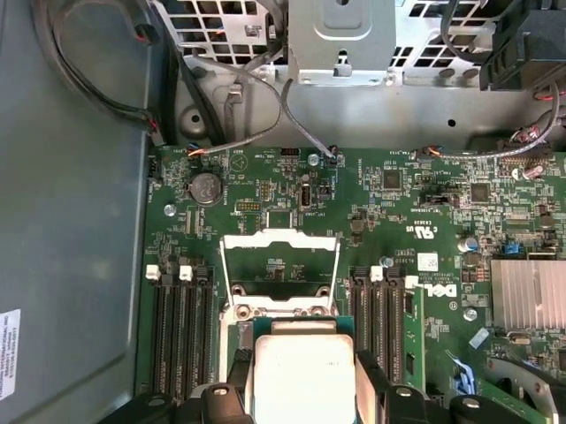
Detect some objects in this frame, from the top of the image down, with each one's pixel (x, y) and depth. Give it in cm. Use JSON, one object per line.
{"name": "gray cable", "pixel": [48, 27], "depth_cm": 13.1}
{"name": "gray cable", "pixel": [268, 56], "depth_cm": 22.8}
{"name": "gray cable", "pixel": [240, 71], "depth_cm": 25.0}
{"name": "gray cable", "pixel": [317, 143], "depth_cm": 18.3}
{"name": "metal drive bracket", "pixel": [297, 239], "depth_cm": 17.8}
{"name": "green motherboard", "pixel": [446, 268], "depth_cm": 22.5}
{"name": "black memory slot", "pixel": [206, 291], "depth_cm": 22.2}
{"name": "silver heat sink", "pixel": [527, 294], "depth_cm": 21.0}
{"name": "black memory slot", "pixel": [355, 298], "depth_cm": 21.9}
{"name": "black memory slot", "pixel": [164, 306], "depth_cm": 22.1}
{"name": "black memory slot", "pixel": [191, 311], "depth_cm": 22.0}
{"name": "black memory slot", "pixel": [396, 313], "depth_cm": 21.7}
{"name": "black memory slot", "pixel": [372, 325], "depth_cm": 21.7}
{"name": "black memory slot", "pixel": [383, 352], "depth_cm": 21.5}
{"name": "black memory slot", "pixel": [178, 362], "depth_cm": 21.8}

